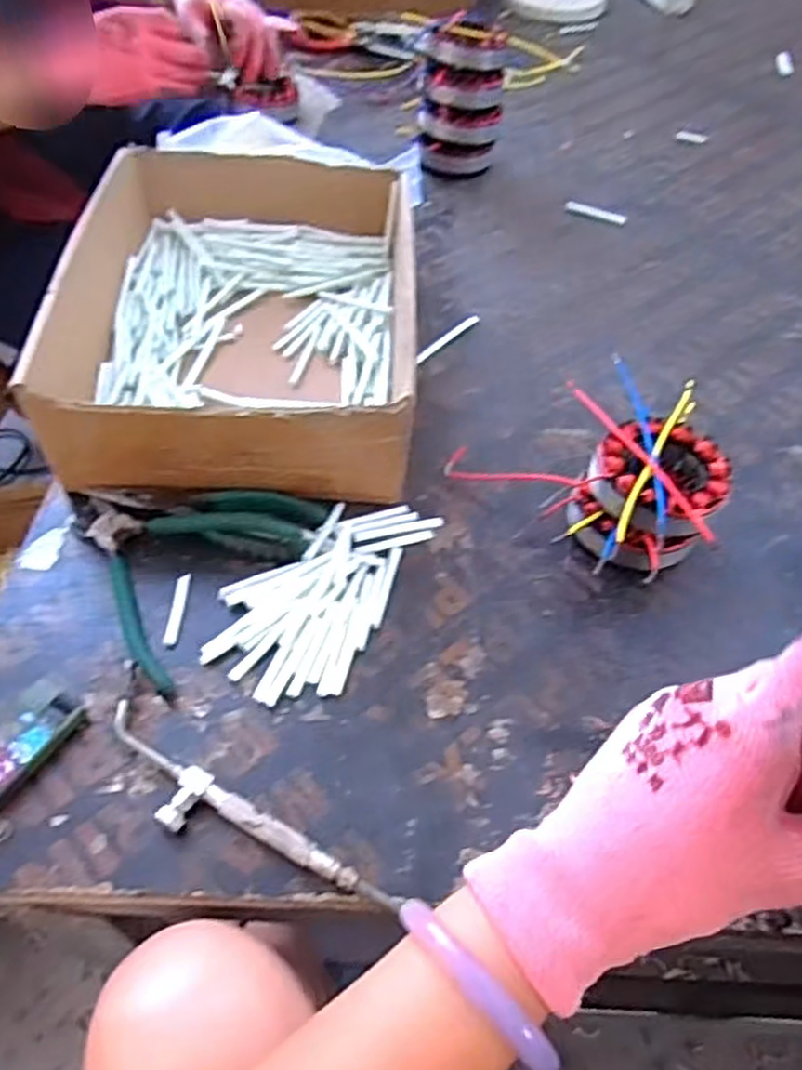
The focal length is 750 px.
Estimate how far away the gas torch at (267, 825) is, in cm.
38.2
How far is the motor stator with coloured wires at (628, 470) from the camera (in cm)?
51.2
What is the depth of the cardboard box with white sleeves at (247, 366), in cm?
57.8
